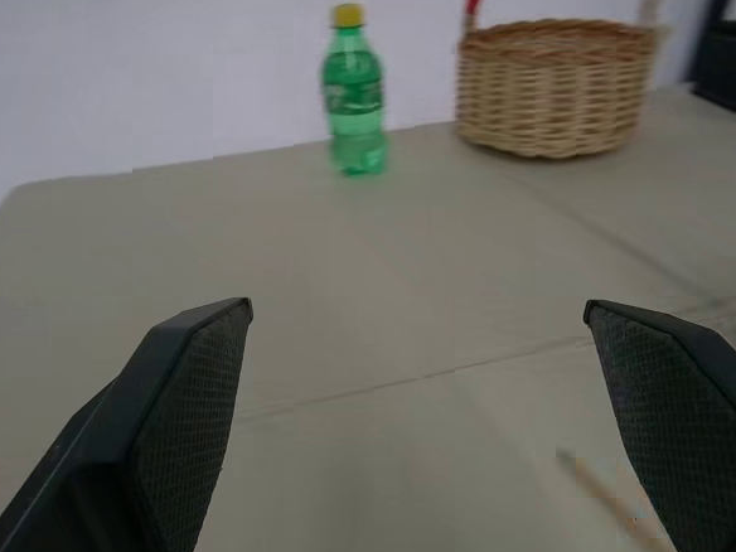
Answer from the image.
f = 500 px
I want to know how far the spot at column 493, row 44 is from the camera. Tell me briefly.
Depth: 21.7 in.
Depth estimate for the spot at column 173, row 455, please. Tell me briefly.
2.6 in, roughly.
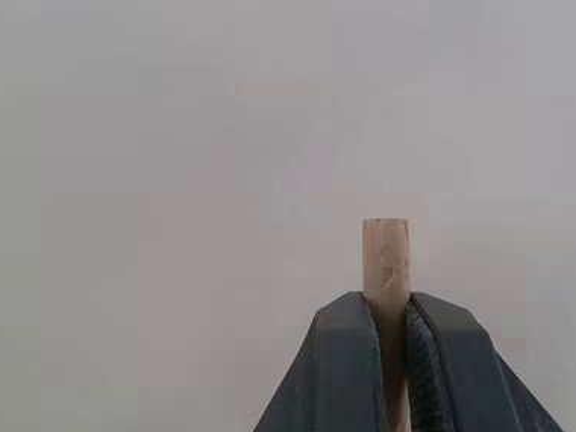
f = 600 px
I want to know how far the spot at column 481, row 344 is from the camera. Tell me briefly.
Depth: 2.9 in.
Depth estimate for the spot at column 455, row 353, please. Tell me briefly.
2.8 in, roughly.
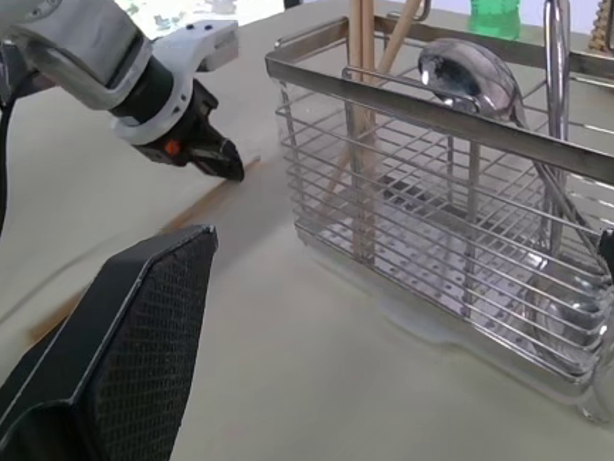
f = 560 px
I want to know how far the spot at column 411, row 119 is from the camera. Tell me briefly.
Depth: 10.1 in.
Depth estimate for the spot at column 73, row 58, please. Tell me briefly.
12.6 in, roughly.
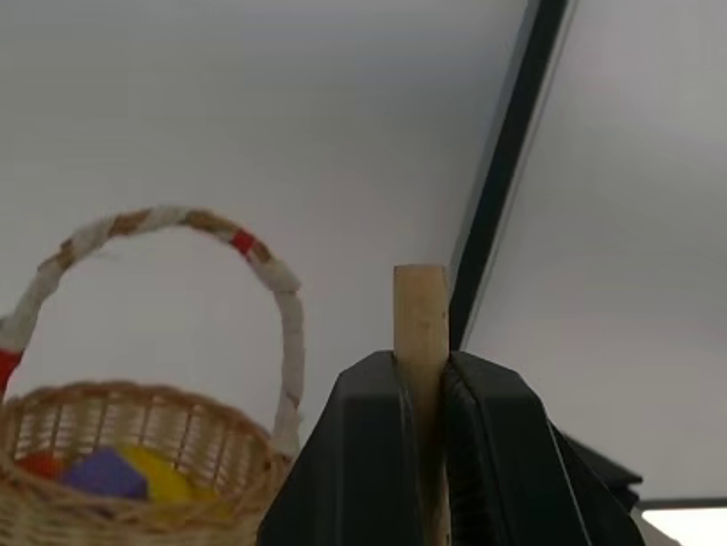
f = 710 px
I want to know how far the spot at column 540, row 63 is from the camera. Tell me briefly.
Depth: 33.5 in.
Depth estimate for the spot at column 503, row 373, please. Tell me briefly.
3.3 in, roughly.
